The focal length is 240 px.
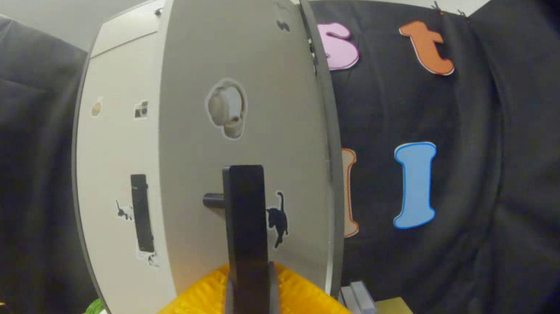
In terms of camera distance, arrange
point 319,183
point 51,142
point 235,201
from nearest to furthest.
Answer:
point 235,201, point 319,183, point 51,142

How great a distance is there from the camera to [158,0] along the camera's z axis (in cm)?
37.8

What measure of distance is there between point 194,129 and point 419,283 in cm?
96.9

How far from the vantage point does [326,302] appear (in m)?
0.091

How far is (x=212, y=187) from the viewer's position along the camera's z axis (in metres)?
0.154

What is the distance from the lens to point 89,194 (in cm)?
34.6

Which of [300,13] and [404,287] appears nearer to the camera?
[300,13]

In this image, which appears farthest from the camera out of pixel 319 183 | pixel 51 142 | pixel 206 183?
pixel 51 142

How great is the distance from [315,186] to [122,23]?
0.598m

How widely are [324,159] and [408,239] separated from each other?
0.598 metres

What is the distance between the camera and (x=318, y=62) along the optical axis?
0.335 m

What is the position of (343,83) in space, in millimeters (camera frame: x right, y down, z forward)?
(212, -273, 711)

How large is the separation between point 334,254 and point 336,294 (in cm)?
8.9

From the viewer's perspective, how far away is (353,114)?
702 mm

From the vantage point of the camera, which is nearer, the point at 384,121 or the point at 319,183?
the point at 319,183

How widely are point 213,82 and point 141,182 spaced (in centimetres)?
23.5

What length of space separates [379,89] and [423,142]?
0.239 m

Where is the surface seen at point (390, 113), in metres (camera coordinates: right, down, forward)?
(0.358, -0.158, 0.680)

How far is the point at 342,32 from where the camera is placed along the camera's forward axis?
0.717 metres

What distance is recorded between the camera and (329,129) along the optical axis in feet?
1.063

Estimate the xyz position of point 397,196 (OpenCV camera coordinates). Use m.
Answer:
(0.380, 0.138, 0.675)

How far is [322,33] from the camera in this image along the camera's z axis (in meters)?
0.730

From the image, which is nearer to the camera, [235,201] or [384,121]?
[235,201]
